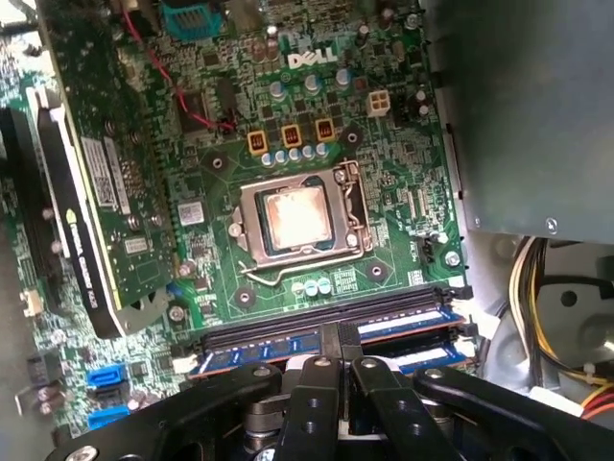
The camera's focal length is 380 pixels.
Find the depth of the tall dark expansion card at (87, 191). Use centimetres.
Measured from the camera, the tall dark expansion card at (87, 191) is 13.5 cm away.
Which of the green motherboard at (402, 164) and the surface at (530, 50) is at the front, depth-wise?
Between the green motherboard at (402, 164) and the surface at (530, 50), the one closer to the camera is the surface at (530, 50).
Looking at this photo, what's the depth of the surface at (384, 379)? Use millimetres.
The camera sees the surface at (384, 379) at a depth of 108 mm.
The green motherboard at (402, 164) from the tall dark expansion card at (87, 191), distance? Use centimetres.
Straight-line distance, the green motherboard at (402, 164) to the tall dark expansion card at (87, 191): 15.3 cm.
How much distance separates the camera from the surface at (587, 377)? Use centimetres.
The distance between the lens and the surface at (587, 377) is 20.1 cm.
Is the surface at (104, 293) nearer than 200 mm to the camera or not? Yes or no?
Yes
